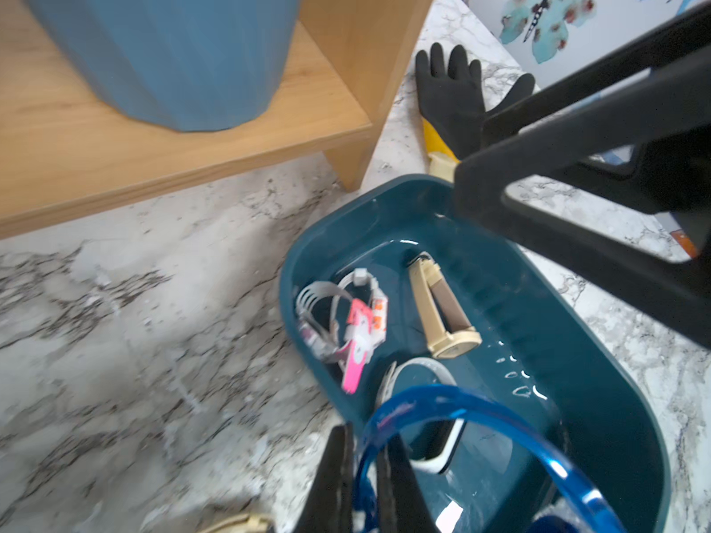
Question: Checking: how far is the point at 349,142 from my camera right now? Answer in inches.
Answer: 8.5 inches

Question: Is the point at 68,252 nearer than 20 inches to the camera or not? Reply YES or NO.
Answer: YES

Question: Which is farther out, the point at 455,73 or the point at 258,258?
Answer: the point at 455,73

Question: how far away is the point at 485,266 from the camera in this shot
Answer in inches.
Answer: 9.4 inches

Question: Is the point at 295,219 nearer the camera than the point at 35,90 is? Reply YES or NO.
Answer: NO

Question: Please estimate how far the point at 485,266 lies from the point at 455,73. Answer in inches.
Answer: 10.4 inches

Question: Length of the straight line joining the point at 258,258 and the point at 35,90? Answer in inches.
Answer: 5.4 inches

